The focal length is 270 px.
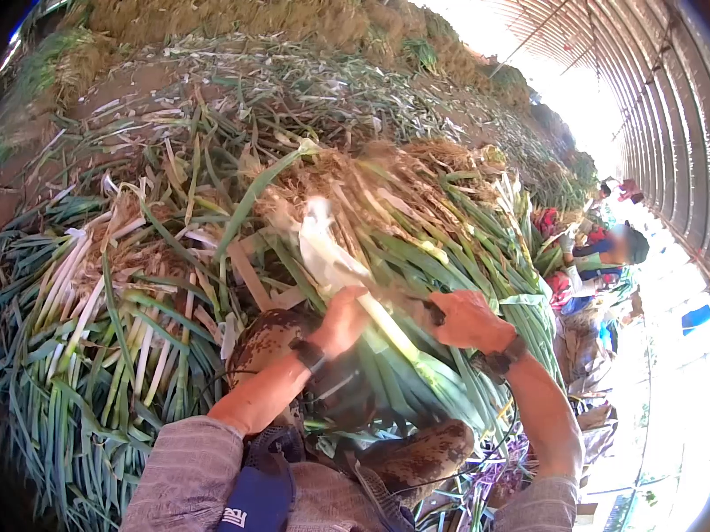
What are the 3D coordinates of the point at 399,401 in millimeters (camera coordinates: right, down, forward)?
(100, 308, 562)

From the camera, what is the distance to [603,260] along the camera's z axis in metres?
1.10

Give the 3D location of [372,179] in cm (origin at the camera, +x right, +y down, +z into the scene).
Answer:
(5.2, -25.6, 77.5)

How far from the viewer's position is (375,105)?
176.9 centimetres

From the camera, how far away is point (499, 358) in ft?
1.05

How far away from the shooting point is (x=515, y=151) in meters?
3.41

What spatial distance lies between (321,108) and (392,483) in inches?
70.09

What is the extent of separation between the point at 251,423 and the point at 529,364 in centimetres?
39.9

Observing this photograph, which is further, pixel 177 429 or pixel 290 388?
pixel 290 388

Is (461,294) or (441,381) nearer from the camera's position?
(461,294)

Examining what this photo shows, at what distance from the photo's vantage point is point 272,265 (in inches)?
37.35

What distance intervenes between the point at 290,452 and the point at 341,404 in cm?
20.9

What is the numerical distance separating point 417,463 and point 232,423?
0.38 metres

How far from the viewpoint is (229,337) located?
0.71 meters

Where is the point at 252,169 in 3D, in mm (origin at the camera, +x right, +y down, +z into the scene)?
(-282, -268, 682)

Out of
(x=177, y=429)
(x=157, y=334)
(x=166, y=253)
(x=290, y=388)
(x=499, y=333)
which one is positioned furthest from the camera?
(x=166, y=253)

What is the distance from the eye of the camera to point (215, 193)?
3.117 feet

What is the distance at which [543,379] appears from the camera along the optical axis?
0.27m

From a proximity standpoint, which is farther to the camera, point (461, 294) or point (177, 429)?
point (461, 294)

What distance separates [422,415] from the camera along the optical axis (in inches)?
22.12

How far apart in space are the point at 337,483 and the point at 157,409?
0.57 m

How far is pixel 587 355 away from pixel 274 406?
2.49 meters

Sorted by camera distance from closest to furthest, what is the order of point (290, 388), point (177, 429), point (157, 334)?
point (177, 429)
point (290, 388)
point (157, 334)
